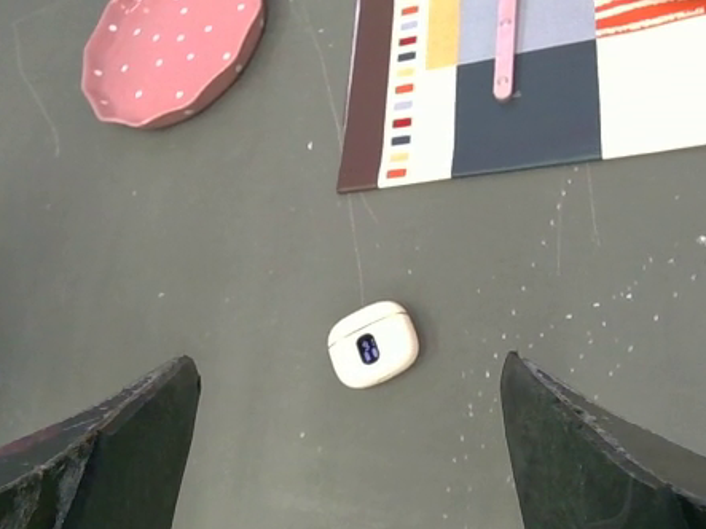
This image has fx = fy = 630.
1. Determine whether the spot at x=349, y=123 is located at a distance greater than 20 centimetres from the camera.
Yep.
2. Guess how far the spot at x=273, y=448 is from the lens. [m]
0.392
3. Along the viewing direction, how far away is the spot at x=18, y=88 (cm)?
67.2
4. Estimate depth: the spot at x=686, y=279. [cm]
32.5
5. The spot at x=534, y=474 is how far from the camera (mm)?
119
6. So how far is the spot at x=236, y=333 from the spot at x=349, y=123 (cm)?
17.2
